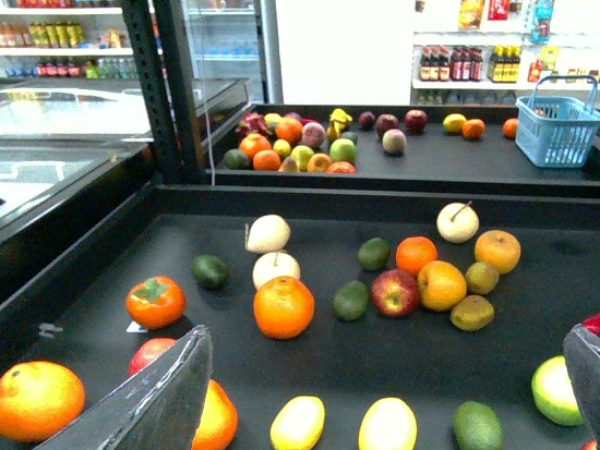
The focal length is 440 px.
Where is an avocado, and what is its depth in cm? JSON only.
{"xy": [478, 430], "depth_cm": 50.6}
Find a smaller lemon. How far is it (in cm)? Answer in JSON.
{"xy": [296, 426], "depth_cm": 51.0}
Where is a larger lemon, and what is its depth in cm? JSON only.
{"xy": [386, 433], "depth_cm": 49.4}
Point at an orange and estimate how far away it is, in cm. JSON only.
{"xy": [283, 306], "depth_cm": 66.0}
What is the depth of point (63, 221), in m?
0.815
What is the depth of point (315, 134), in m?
1.555
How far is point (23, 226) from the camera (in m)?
0.733
